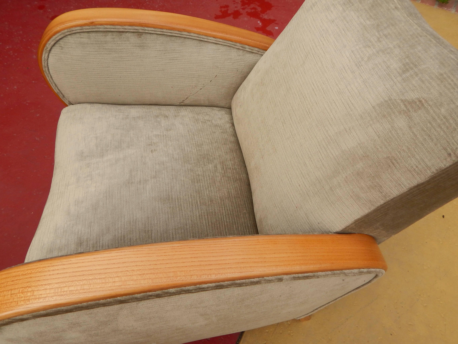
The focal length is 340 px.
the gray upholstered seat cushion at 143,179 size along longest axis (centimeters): 49.8
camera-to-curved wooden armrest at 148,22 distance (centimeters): 87.4
